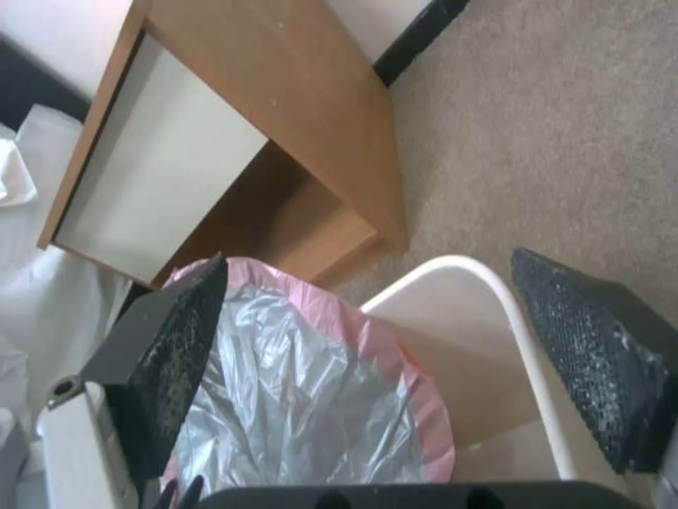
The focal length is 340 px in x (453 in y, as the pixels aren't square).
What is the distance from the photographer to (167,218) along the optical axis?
0.51 metres

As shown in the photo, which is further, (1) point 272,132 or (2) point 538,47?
(2) point 538,47

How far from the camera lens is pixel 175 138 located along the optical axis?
1.365ft

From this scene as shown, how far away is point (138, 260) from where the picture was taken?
579 mm

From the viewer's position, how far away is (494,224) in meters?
0.50

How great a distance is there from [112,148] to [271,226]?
0.40 m

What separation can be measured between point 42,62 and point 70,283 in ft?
1.24

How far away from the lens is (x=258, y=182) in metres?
0.90

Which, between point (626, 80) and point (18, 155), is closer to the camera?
point (626, 80)

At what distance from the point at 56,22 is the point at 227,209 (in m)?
0.41

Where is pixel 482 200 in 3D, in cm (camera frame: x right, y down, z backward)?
(22.2, -6.3, -52.9)

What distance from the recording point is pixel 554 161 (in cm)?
46.8

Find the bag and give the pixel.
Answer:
(296, 402)

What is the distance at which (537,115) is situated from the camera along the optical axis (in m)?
0.51

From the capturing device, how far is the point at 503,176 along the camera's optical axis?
51.5 centimetres

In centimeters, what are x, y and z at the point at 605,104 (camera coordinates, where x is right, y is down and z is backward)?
(35.0, -14.9, -44.4)

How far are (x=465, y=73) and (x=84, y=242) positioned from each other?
0.69 meters
